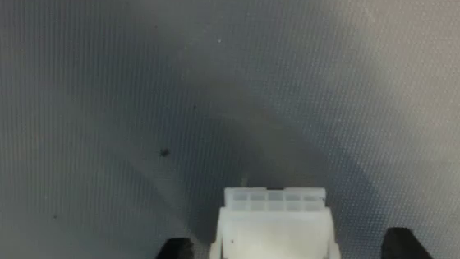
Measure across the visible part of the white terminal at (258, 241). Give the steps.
Actual size ≈ 2.7 cm
Edge pixels: (215, 241), (334, 241)
Apparent size = 334 - 215 = 119 px
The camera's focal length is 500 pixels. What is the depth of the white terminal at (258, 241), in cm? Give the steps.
Distance from the camera = focal length · actual size / apparent size = 500 · 2.7 / 119 = 11.3 cm
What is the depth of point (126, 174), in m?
0.11
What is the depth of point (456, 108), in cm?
10.7
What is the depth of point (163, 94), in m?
0.10
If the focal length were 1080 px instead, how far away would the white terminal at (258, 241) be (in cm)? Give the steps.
Distance from the camera = focal length · actual size / apparent size = 1080 · 2.7 / 119 = 24.5 cm
